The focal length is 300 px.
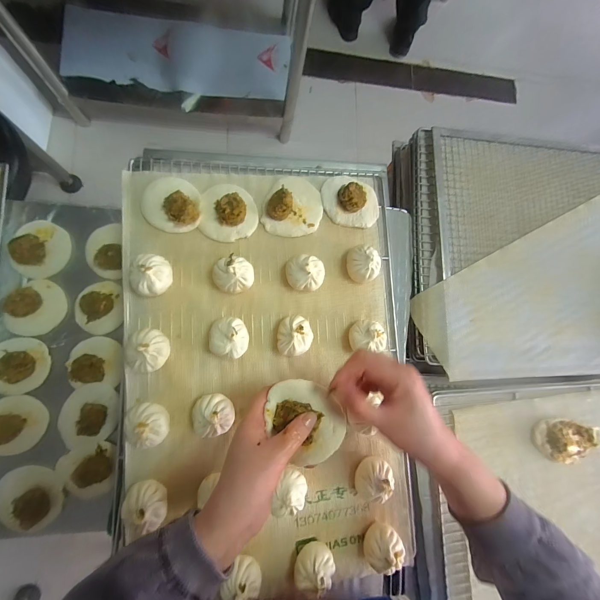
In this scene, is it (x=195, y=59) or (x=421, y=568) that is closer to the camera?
(x=421, y=568)

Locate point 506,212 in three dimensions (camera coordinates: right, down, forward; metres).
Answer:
(0.351, -0.149, 0.515)

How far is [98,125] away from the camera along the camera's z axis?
1246 millimetres

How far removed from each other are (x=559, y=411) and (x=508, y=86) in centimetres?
188.0

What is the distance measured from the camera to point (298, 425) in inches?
11.76

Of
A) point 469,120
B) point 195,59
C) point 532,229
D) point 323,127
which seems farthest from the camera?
point 469,120

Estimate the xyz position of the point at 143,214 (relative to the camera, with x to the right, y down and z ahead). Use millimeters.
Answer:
(-220, -120, 425)

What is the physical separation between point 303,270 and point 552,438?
0.479m

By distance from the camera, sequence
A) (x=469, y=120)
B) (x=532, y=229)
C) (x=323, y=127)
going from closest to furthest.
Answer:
1. (x=532, y=229)
2. (x=323, y=127)
3. (x=469, y=120)

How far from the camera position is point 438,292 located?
481 millimetres

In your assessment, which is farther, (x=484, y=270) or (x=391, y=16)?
(x=391, y=16)

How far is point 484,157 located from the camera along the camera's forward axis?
522 mm

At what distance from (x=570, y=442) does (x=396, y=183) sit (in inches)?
20.85

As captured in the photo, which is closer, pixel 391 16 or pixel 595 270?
pixel 595 270

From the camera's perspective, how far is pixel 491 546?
273 millimetres

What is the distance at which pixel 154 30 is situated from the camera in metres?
1.163

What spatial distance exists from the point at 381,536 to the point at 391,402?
0.257 metres

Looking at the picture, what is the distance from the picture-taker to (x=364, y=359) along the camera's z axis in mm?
305

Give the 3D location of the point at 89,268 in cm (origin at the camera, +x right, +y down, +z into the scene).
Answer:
(-34.3, -5.1, 49.4)

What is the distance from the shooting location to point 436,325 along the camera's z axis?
1.556 feet

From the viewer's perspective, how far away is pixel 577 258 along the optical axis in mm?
531

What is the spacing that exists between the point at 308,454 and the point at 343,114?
5.210ft

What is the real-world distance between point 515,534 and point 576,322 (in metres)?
0.406
